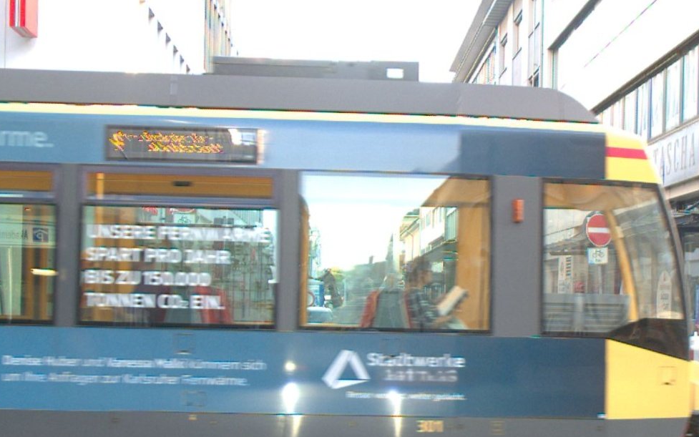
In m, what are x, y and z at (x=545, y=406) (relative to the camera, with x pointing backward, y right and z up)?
(-9.45, 1.63, -1.48)

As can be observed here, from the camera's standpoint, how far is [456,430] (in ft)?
30.6

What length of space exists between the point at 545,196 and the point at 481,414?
181 cm

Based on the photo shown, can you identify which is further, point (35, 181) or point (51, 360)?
point (35, 181)

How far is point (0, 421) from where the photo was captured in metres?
9.27

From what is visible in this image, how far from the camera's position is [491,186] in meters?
11.8

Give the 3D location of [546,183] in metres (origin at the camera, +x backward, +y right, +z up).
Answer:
(-9.63, 1.65, 0.28)

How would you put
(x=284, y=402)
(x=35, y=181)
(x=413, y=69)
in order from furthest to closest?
(x=35, y=181)
(x=413, y=69)
(x=284, y=402)

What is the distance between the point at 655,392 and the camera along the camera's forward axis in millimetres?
9656

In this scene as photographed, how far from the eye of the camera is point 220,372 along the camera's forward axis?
9.38 m

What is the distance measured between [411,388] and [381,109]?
223 cm

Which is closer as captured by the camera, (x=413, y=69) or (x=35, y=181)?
(x=413, y=69)

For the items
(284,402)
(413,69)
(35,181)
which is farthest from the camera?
(35,181)

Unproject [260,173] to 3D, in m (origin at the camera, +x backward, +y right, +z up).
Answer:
(-9.56, -0.73, 0.35)

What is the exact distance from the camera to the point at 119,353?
9.37 m

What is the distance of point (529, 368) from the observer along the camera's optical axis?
31.0ft

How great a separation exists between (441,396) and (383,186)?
116 inches

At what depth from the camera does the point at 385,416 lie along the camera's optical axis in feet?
30.6

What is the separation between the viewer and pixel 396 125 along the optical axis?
961 centimetres

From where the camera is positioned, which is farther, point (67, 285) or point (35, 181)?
point (35, 181)

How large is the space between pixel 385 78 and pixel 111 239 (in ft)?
8.73

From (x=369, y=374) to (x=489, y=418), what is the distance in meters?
1.04

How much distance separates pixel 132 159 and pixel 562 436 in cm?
415
